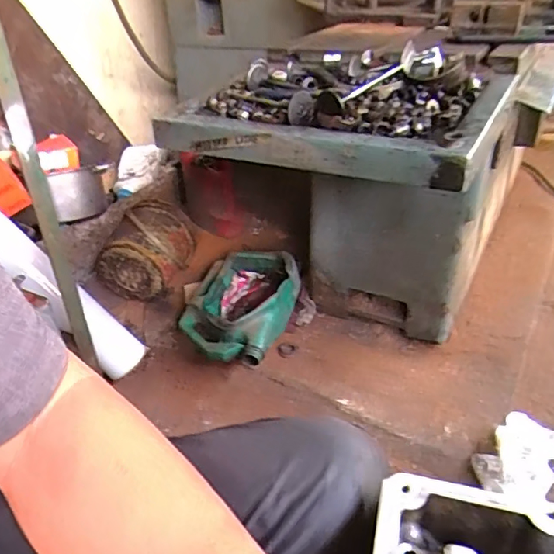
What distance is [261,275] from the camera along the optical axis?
1.252 meters

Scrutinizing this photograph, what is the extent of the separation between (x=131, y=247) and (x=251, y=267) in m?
0.288

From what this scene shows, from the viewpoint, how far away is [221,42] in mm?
1379

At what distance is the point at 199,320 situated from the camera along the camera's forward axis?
1.094 metres

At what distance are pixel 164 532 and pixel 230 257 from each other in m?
1.021

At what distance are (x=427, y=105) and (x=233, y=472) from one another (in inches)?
18.99

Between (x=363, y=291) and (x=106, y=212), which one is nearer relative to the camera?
(x=363, y=291)

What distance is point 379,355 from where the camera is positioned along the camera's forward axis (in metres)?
1.115

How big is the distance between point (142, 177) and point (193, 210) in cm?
18.1

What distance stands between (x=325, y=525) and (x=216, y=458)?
7.9 centimetres

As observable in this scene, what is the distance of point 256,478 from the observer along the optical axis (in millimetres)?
313

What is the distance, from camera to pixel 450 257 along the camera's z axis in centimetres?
100.7

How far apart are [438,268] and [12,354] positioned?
91.8cm

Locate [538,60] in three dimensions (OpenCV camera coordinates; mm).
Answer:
(504, -417, 976)

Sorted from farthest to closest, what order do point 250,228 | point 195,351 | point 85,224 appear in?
1. point 250,228
2. point 85,224
3. point 195,351

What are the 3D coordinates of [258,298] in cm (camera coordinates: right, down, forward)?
(-4.4, 5.2, 122.9)

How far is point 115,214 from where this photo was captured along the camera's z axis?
1371 millimetres

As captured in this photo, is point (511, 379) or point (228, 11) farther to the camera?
point (228, 11)

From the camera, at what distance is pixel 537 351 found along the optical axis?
1150mm

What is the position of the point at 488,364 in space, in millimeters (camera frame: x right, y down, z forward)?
(456, 188, 1091)

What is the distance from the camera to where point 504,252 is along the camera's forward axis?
152.9 centimetres

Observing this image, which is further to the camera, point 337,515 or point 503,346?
point 503,346

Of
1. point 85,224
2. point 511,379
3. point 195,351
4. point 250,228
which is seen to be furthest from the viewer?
point 250,228
